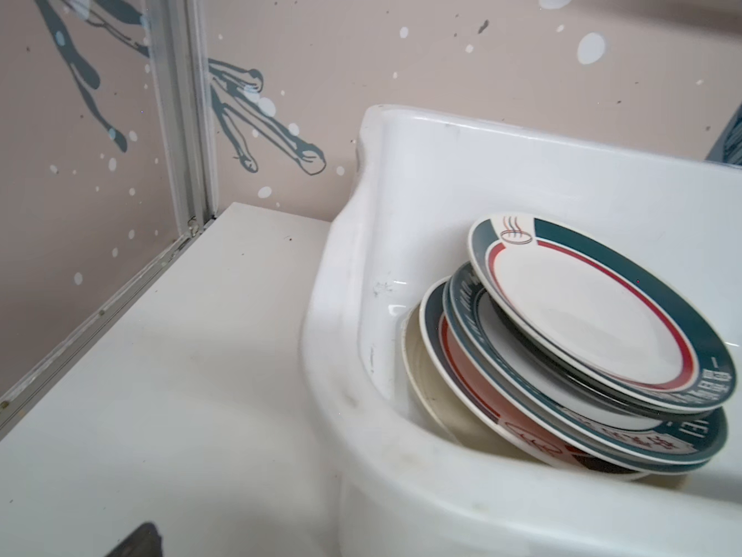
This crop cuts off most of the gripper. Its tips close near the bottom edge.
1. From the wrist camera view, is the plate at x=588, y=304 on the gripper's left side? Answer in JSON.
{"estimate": false}
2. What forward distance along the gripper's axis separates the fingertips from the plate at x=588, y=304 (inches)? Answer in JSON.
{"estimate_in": 7.4}
